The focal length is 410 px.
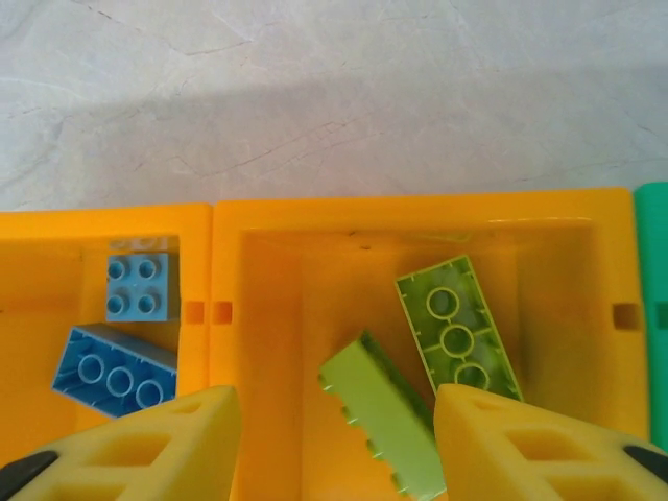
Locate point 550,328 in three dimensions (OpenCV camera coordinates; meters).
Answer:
(0.077, 0.027, 0.142)

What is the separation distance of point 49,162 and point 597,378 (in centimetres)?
27.6

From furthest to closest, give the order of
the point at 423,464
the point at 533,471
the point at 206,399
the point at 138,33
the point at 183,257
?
the point at 138,33 → the point at 423,464 → the point at 183,257 → the point at 206,399 → the point at 533,471

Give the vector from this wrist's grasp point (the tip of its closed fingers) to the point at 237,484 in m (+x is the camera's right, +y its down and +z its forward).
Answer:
(-0.028, 0.033, 0.026)

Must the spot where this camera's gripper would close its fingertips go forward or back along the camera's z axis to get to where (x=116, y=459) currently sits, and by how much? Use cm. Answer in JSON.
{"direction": "back", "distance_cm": 2.4}

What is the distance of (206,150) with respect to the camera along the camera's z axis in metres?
0.216

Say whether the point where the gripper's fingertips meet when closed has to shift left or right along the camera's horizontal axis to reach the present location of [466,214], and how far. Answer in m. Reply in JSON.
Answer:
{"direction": "right", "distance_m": 0.037}

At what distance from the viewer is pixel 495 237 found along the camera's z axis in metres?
0.134

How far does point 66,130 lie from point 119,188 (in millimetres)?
50

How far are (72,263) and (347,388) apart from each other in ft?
0.495

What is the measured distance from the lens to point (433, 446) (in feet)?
0.493

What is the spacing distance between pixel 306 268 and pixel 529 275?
0.096 metres

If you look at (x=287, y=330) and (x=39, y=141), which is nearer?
(x=287, y=330)

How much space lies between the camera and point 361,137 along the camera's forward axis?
202 mm

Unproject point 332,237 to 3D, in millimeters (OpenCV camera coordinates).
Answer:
(1, -5, 136)

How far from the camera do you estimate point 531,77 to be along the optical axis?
191 millimetres

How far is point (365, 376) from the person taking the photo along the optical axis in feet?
0.515

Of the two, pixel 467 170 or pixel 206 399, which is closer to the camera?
pixel 206 399

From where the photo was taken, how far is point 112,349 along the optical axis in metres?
0.189

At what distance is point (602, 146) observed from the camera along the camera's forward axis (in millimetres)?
183

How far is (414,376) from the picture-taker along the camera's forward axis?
0.183m

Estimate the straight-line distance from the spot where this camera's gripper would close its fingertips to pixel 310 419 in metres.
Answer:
0.107

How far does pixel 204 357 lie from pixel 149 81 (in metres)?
0.173

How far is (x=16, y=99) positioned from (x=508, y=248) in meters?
0.283

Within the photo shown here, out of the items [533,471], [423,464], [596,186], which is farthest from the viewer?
[596,186]

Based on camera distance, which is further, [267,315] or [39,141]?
[39,141]

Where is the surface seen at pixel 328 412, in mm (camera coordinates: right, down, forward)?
(0, 74, 189)
